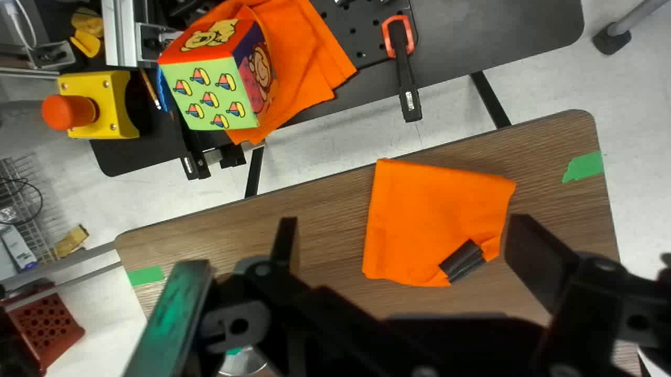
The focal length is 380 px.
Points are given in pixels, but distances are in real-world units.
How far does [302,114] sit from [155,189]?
1.048 metres

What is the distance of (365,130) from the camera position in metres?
1.153

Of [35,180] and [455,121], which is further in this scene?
[35,180]

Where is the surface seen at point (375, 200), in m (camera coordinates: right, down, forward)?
(0.045, 0.013, 0.457)

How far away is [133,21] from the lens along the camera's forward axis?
1.335ft

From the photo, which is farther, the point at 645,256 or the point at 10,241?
the point at 10,241

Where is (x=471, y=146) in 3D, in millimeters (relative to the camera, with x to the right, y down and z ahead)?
(150, -49, 433)

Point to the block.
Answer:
(234, 351)

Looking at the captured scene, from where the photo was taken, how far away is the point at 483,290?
480mm

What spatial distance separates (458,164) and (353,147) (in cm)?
74.3

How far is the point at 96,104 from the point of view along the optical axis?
1.433 feet

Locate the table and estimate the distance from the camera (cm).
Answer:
[325, 230], 49.6 cm

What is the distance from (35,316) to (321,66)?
5.135 feet

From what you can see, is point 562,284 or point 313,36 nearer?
point 562,284

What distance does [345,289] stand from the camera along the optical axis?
514 millimetres

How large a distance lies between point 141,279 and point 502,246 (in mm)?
502

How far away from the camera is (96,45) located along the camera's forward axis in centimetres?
45.8

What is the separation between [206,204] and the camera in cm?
130.6

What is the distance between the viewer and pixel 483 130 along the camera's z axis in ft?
3.605
